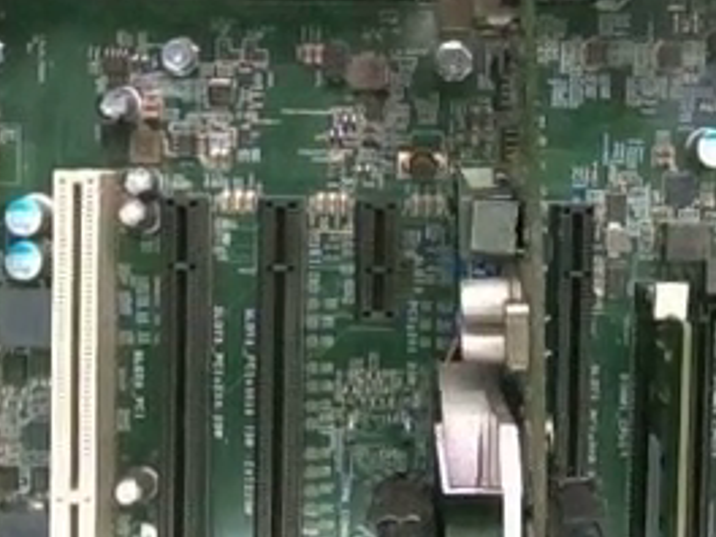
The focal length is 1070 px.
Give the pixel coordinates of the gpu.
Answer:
(486, 432)

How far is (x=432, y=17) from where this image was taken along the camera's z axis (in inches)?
8.86

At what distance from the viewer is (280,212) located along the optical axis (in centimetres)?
22.4

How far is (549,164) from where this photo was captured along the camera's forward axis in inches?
8.90

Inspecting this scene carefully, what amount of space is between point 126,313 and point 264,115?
51 mm

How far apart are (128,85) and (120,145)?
0.042 feet

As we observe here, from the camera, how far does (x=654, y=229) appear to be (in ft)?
0.742

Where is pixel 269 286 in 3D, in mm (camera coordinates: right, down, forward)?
(-18, 3, 229)

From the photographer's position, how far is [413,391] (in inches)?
9.12

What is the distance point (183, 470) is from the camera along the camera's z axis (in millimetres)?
234

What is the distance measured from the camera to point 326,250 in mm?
230

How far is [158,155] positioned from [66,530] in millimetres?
79

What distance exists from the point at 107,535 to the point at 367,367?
0.064 m

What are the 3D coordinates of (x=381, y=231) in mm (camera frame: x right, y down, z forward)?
(5, -8, 225)

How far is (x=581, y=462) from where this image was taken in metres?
0.228
